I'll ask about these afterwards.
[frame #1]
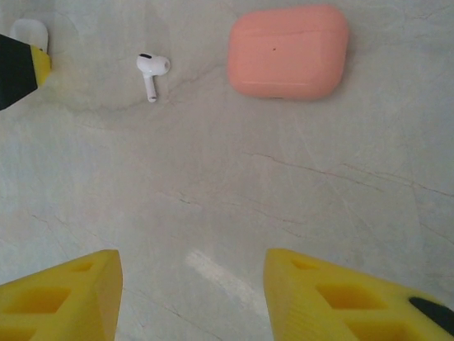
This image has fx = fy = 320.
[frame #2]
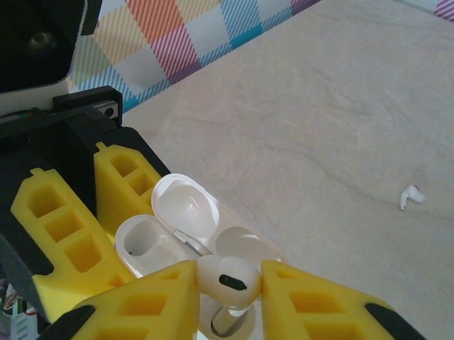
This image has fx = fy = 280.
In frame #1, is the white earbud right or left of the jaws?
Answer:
left
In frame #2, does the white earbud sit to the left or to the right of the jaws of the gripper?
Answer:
right
